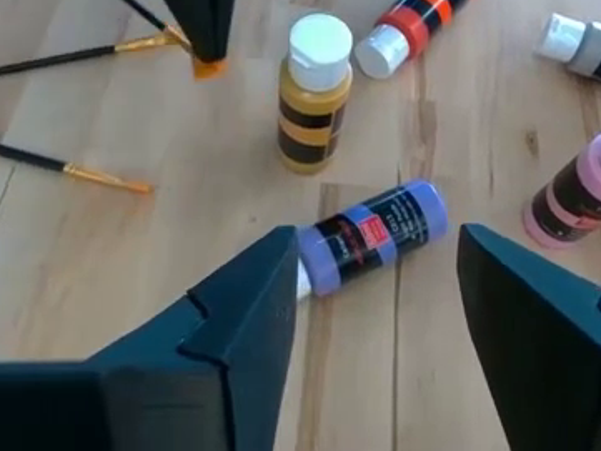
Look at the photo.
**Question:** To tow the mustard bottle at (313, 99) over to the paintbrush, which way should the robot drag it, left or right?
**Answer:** left

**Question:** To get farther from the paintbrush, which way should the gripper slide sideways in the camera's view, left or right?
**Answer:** right

